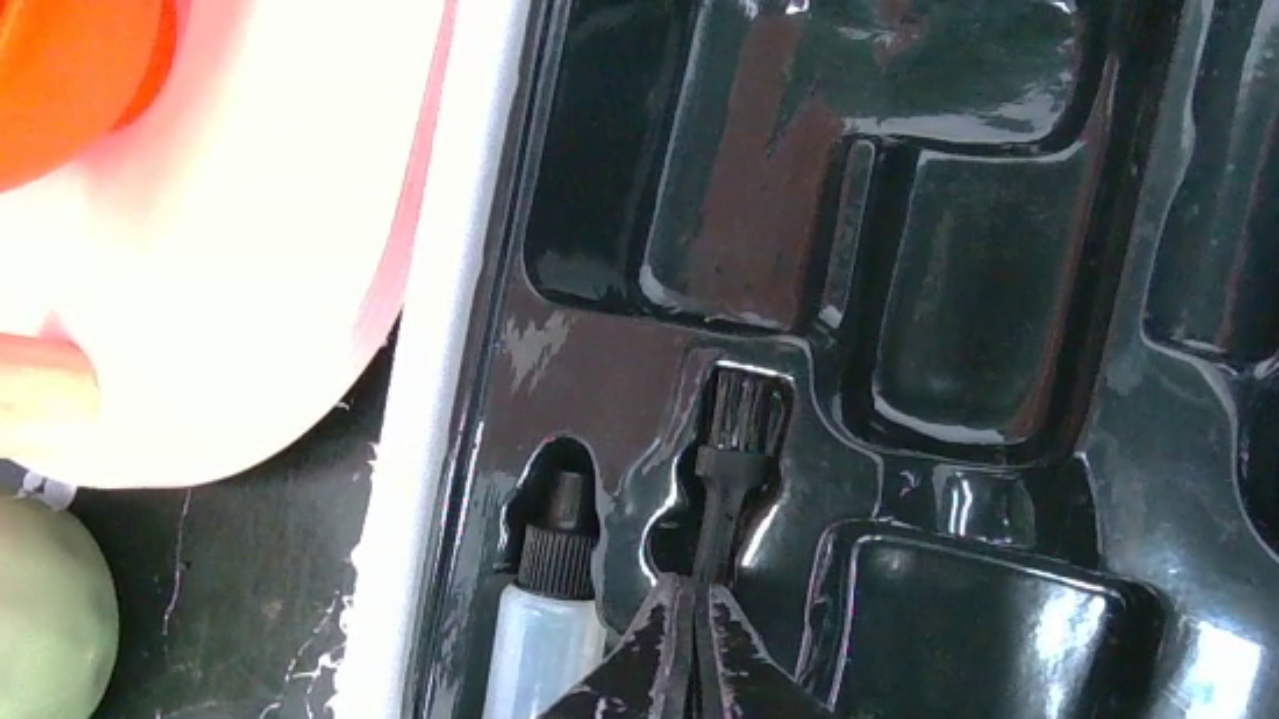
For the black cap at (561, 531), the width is 0.5 inches.
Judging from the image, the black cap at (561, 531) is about 0.9 inches long.
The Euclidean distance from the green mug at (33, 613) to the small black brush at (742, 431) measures 8.1 inches.
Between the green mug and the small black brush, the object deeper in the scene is the green mug.
